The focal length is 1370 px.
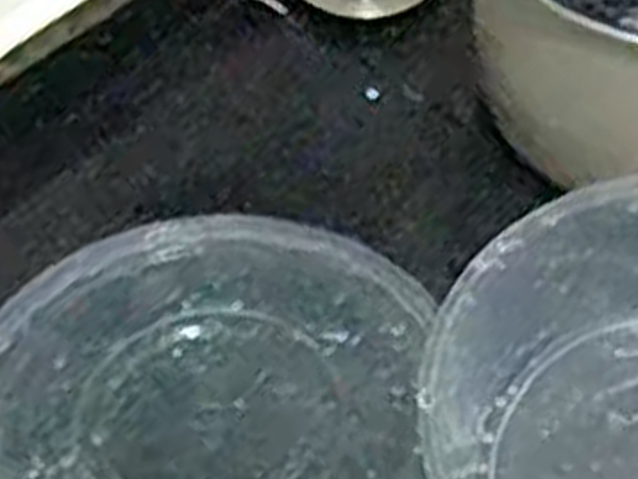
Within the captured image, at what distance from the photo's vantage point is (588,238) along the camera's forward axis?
1.961 feet

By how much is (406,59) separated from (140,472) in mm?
274

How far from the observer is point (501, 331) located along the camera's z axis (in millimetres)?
582

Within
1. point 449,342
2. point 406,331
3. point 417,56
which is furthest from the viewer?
point 417,56

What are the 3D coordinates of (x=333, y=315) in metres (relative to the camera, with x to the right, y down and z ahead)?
(0.007, 0.035, 0.637)

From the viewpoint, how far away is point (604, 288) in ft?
1.985

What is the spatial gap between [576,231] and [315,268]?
130mm

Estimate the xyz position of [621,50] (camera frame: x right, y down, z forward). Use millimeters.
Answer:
(130, -81, 586)

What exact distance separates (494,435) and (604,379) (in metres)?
0.056

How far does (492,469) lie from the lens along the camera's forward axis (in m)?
0.585

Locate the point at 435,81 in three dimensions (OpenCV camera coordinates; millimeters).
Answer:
(61, -84, 726)

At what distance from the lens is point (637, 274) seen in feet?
1.983

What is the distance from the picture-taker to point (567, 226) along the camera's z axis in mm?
592

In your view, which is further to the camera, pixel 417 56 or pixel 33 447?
pixel 417 56

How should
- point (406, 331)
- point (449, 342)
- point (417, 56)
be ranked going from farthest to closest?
1. point (417, 56)
2. point (406, 331)
3. point (449, 342)

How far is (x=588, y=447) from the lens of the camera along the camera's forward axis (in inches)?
23.08

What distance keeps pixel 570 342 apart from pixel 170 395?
0.179 meters

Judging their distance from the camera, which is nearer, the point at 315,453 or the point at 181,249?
the point at 315,453

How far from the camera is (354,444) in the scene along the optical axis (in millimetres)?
596

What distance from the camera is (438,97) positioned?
72.2 centimetres

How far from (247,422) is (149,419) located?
0.042 metres

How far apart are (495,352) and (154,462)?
15.3 centimetres

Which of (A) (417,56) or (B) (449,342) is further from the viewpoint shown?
(A) (417,56)
